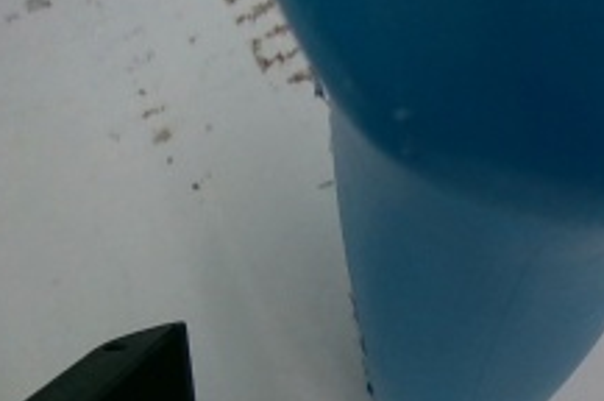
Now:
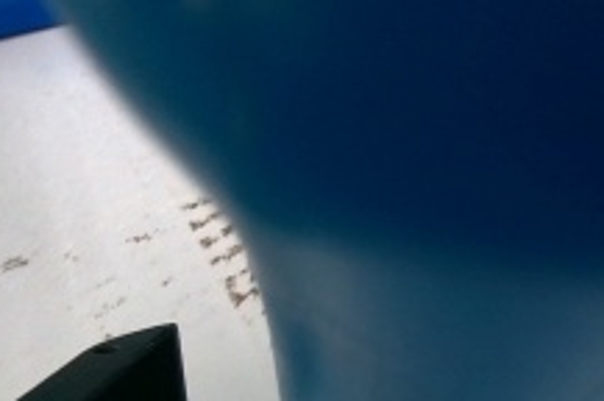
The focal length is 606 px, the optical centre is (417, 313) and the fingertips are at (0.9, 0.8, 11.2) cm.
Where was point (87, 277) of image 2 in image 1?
[113, 26]
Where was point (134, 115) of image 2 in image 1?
out of view
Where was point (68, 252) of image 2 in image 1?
out of view
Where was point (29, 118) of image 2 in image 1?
out of view
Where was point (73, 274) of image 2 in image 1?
[99, 21]
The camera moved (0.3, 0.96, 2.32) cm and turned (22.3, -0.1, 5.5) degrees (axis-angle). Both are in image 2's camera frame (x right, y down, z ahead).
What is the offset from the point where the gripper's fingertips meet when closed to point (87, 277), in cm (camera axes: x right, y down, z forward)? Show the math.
Same point in image 1: (113, 26)
Lens distortion: small
Corrected for the turn = (113, 26) rotated by (-22.3, 0.1, -5.5) degrees = (128, 307)
Shift in x = 128 - 87 = 41 px
Pixels from centre = 128 - 417 = -289 px
Depth = (focal length * move right - pixels from centre * move ahead) / shift = (606 * 0.3 - (-289) * 2.32) / 41 = (181.8 - (-670.48)) / 41 = 852.28 / 41 = 20.8 cm
Right of the camera = (x - centre x) * depth / focal length = (87 - 417) * 20.8 / 606 = -11.3 cm
Down from the camera = (y - centre y) * depth / focal length = (277 - 313) * 20.8 / 606 = -1.2 cm
Offset = (right, down, depth) - fingertips = (-11.3, -1.2, 20.8) - (0.9, 0.8, 11.2) = (-12.2, -2.0, 9.6) cm
Is that point where the fingertips would close? no
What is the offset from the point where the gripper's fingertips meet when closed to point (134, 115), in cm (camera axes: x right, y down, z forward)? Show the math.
Same point in image 1: out of view, so can't triangulate
Estimated depth: about 26.1 cm
Right of the camera = (x - centre x) * depth / focal length = (134 - 417) * 26.1 / 606 = -12.2 cm
Down from the camera = (y - centre y) * depth / focal length = (115 - 313) * 26.1 / 606 = -8.5 cm
Offset = (right, down, depth) - fingertips = (-12.2, -8.5, 26.1) - (0.9, 0.8, 11.2) = (-13.1, -9.3, 14.9) cm
Is that point where the fingertips would close? no
